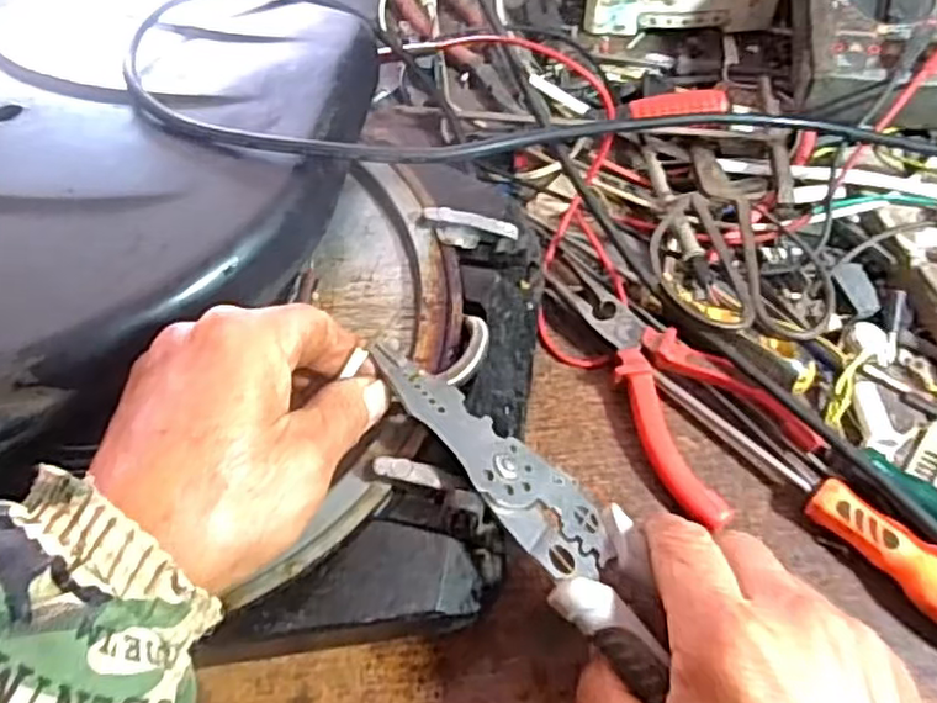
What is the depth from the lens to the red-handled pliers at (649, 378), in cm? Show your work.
Opposite edges: (546, 280), (820, 481)
Actual size across the line of sight ≈ 16.8 cm
Apparent size = √((820 − 546)² + (481 − 280)²) = 340 px
Focal length ≈ 820 px
Distance = focal length × actual size / apparent size = 820 × 16.8 / 340 = 40.5 cm
